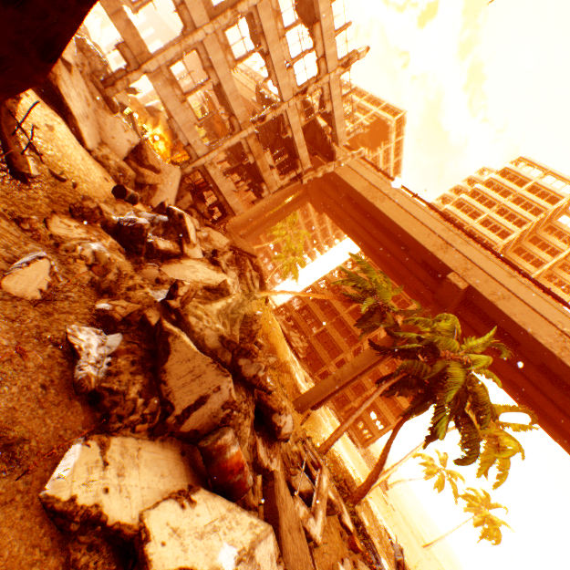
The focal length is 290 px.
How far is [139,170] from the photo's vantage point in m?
12.6

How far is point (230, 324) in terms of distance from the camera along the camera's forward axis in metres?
8.31

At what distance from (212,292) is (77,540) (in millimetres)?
6095

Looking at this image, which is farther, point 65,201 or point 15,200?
point 65,201

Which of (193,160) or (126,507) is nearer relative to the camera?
(126,507)

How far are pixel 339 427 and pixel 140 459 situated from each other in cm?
1323

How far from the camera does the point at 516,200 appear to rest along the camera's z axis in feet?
150

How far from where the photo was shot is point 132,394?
4.35 metres

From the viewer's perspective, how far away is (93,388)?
4062 millimetres

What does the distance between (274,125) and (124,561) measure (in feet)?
79.2

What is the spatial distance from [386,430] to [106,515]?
53.2 m

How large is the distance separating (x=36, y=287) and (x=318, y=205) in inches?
1674

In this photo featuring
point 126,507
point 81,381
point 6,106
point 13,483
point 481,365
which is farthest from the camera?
point 481,365

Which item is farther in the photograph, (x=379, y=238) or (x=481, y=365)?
(x=379, y=238)

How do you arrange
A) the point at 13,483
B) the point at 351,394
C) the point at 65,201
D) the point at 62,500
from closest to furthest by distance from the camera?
1. the point at 13,483
2. the point at 62,500
3. the point at 65,201
4. the point at 351,394

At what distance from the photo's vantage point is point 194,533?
327cm

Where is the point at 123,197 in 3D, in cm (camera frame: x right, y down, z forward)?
(-573, -310, 1033)

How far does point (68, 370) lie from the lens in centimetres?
405

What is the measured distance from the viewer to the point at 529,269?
4380 cm

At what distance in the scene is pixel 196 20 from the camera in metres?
12.8

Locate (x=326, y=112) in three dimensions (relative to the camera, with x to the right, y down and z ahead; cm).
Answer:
(272, -1147, 1941)

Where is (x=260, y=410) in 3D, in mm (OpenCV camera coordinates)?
(-639, 3235, 7503)

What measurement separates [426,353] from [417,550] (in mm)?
26769
